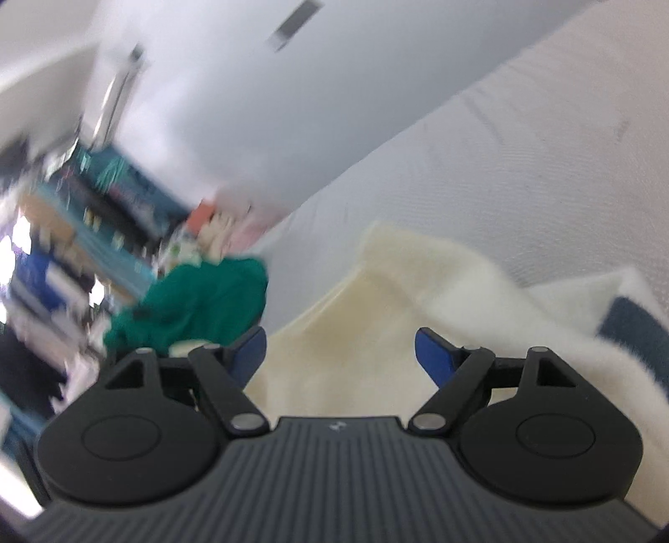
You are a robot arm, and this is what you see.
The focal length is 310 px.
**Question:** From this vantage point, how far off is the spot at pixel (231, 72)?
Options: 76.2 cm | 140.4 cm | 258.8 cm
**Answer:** 140.4 cm

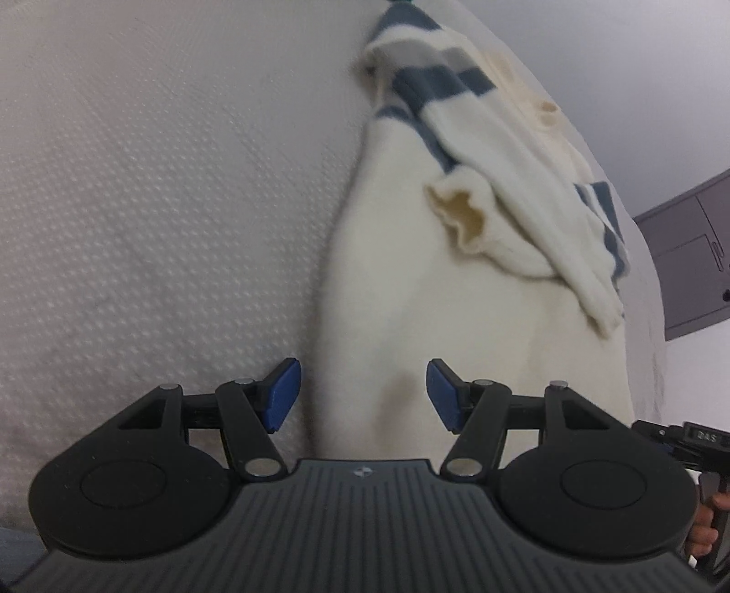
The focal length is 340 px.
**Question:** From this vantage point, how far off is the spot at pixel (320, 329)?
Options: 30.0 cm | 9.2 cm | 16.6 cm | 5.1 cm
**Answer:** 16.6 cm

